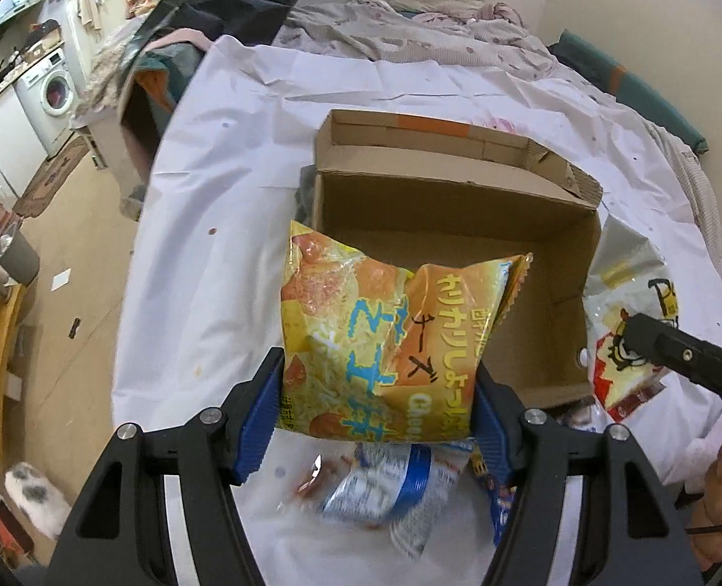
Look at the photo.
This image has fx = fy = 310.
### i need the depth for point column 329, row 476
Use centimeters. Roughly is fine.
24

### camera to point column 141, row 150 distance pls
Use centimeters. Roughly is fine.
40

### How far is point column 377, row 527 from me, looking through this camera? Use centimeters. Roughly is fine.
22

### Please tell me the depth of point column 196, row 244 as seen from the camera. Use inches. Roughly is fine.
13

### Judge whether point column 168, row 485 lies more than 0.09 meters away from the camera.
yes

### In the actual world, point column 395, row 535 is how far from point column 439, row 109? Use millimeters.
663

